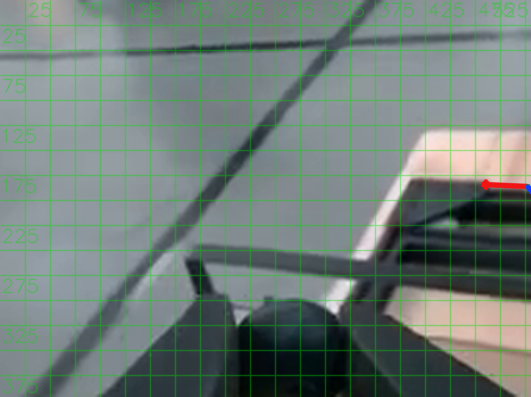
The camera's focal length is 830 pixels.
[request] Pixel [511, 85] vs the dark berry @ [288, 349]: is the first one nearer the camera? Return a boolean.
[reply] False
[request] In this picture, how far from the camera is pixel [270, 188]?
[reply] Around 2.43 metres.
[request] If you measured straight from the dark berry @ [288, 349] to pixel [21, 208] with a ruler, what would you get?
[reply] Around 2.72 metres, point to point.
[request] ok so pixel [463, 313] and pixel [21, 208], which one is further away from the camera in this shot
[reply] Probably pixel [21, 208].
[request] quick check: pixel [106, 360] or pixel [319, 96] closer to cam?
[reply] pixel [106, 360]
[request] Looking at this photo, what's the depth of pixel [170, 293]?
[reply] Estimated at 2.14 metres.
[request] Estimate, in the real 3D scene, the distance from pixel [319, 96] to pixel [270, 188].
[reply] Somewhere around 0.55 metres.
